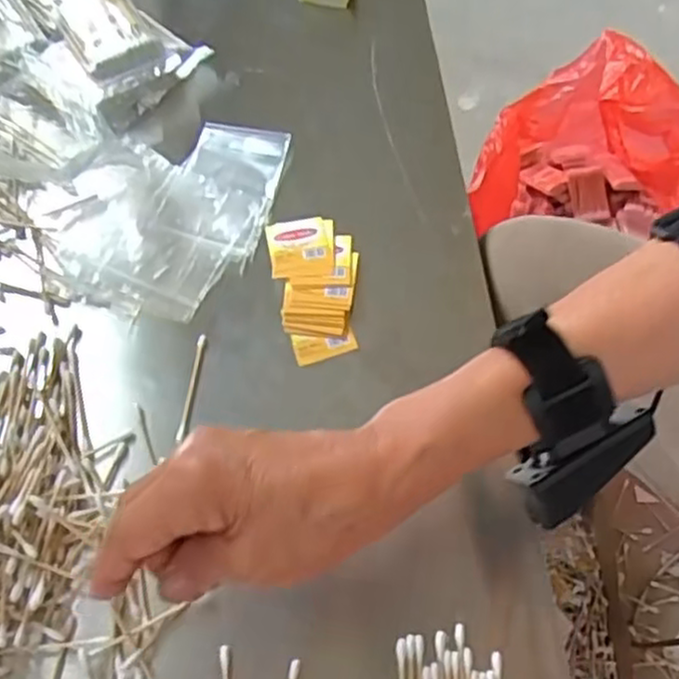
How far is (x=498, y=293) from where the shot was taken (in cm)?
48.3

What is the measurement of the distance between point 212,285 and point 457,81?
2.606 ft

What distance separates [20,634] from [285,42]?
0.45 m

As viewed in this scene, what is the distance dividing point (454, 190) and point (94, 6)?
29.7 cm

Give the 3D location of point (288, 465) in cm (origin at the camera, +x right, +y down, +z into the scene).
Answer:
(-2.0, 5.1, 30.1)

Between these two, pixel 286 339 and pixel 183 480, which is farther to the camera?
pixel 286 339

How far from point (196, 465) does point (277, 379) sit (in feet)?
0.58

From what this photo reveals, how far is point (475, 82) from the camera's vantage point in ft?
3.84

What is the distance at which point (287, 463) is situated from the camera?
0.989 ft

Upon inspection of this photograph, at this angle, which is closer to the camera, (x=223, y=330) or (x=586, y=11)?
(x=223, y=330)

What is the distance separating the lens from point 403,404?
0.32m

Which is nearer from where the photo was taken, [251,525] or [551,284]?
[251,525]

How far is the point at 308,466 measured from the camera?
300 mm

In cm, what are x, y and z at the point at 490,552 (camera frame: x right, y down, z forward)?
(10.0, 14.1, 47.9)

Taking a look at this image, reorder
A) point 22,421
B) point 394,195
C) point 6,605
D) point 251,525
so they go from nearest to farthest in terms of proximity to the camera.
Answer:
point 251,525
point 6,605
point 22,421
point 394,195

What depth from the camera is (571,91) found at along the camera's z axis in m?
0.87

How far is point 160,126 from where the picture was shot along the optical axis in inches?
21.84

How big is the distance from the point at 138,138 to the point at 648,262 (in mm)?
384

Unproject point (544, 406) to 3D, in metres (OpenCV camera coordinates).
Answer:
(0.084, 0.028, 0.295)

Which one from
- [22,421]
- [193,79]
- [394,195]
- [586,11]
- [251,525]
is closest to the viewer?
[251,525]

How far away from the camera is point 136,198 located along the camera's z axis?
525mm

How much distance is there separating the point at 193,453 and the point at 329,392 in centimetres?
17.3

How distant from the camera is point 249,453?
302 millimetres
